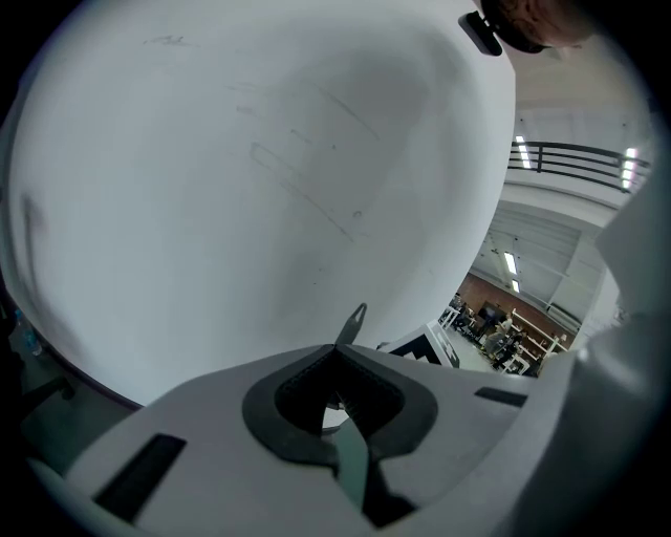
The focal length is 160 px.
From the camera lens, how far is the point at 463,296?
16.320 ft

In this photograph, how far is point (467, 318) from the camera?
4430mm

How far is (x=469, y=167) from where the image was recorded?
26.0 cm
